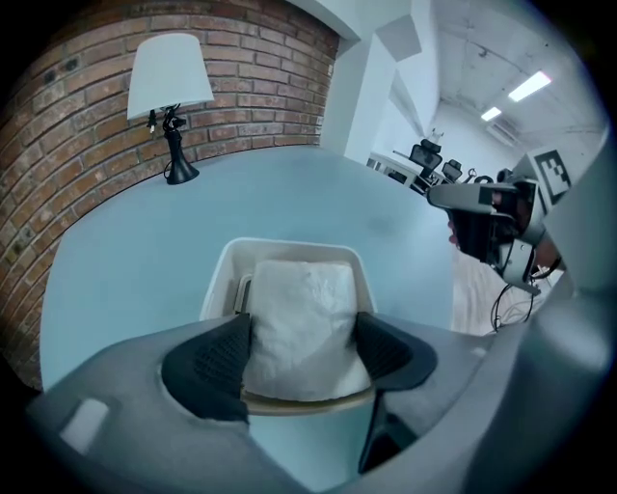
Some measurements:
Tell me the distance between pixel column 279, row 284 and pixel column 232, row 173.
(a) 40.3 cm (b) 65.5 cm
Answer:
a
Calculate the distance from pixel column 300, row 270 to pixel column 403, row 148.
(a) 500.0 cm (b) 330.0 cm
Answer:
b
dist pixel column 201, row 156 to pixel column 189, row 250?
(a) 91.2 cm (b) 45.3 cm (c) 22.5 cm (d) 11.2 cm
Answer:
b
Need depth of pixel column 188, row 273 from the camera.
(a) 16.0 cm (b) 9.8 cm (c) 6.0 cm (d) 3.6 cm
Answer:
a
Let me know the depth of pixel column 403, row 148.
(a) 213.9 cm (b) 436.2 cm
Answer:
a
Which lies at a shorter distance from the camera: pixel column 201, row 156 or pixel column 279, row 284?
(a) pixel column 279, row 284 (b) pixel column 201, row 156
Answer:
a
pixel column 189, row 250 further from lens than pixel column 300, row 270
(a) Yes (b) No
Answer:
a
How far off is pixel column 232, row 173 from whoever took this picture?
(a) 36.6 cm (b) 64.0 cm (c) 20.9 cm
Answer:
a
